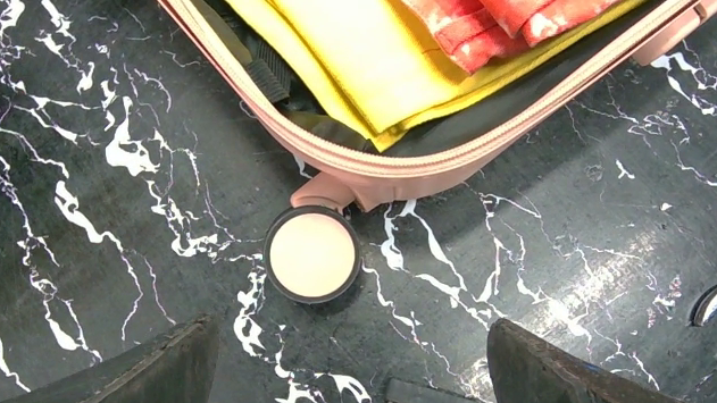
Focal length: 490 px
Q: Toward the salmon-pink hard-shell suitcase @ (311, 252), does the red cloth @ (485, 24) need to move up or down in the image?
A: Down.
Q: Which side is the red cloth @ (485, 24) on compared to the salmon-pink hard-shell suitcase @ (311, 252) in the image, right or left?
A: Right.
Q: Moving forward 4 in, would the gripper's fingertips go farther than the red cloth @ (485, 24)? Yes or no?
A: No.
